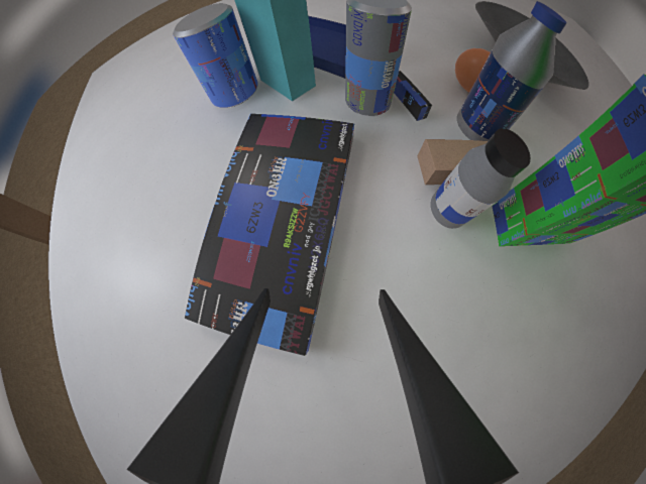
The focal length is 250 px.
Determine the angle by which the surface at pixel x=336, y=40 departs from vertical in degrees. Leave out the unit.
90
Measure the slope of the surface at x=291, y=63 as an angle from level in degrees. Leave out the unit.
90
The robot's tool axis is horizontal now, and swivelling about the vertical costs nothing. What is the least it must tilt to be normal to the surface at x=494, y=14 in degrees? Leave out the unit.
49
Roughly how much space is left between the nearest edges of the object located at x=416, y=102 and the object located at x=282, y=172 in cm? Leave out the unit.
7.8
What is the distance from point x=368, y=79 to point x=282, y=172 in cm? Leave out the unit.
12.1
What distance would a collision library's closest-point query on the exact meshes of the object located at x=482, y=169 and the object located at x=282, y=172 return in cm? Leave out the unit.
8.6
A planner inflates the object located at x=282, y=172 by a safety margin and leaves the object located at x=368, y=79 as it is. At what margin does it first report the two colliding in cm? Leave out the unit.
3.1
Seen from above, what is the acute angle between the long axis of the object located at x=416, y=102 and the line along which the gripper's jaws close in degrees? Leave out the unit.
65
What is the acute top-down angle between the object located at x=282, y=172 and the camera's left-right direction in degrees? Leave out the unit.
78
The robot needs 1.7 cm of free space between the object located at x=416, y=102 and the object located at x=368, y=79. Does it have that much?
No.
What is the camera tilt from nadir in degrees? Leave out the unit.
14
